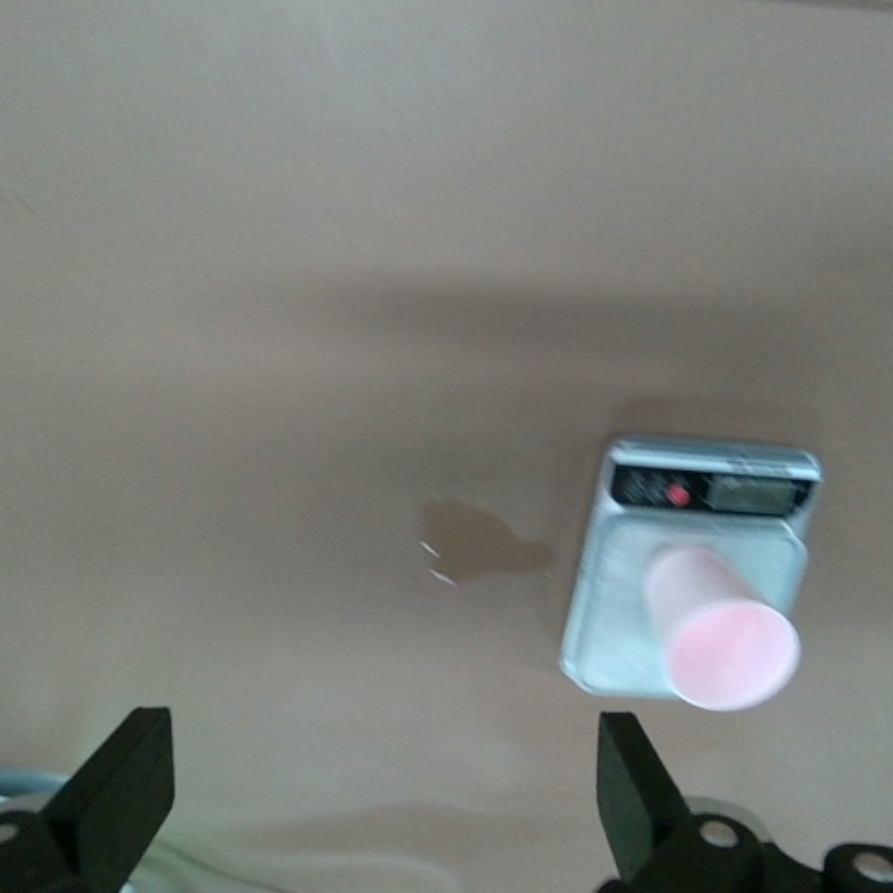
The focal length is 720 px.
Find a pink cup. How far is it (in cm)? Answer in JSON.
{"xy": [732, 650], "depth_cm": 41.9}
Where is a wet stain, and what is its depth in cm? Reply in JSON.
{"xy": [471, 544], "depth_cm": 51.6}
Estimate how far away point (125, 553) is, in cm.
51.3
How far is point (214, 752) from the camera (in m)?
0.592
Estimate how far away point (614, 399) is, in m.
0.473
